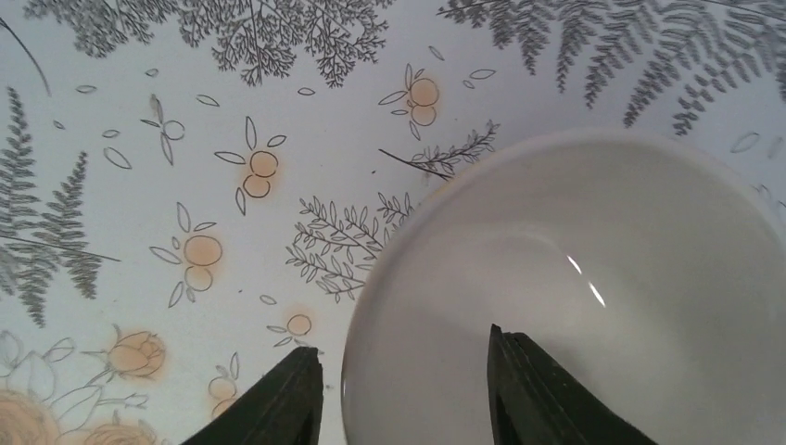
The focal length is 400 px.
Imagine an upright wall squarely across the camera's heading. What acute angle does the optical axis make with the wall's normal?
82 degrees
